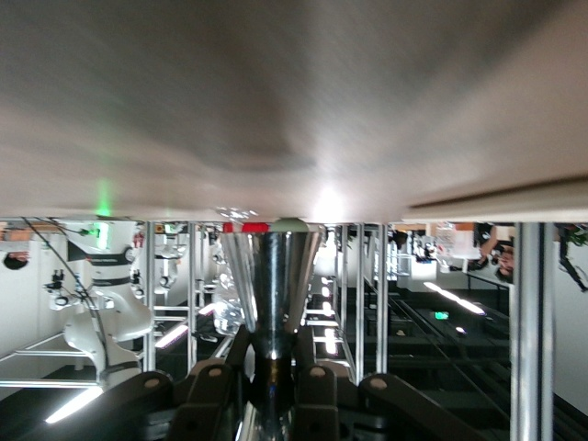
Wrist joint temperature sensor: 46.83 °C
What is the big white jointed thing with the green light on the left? It looks like a white robot arm.
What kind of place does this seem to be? It looks like an indoor robotics lab or workshop with metal frames, seen upside down.
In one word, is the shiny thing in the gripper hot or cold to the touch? Unknown
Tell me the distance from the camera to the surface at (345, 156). 4.6 inches
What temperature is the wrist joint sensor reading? It reads 46.83 °C.
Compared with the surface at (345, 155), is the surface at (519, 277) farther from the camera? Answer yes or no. Yes
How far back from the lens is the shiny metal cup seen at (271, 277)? 5.0 inches
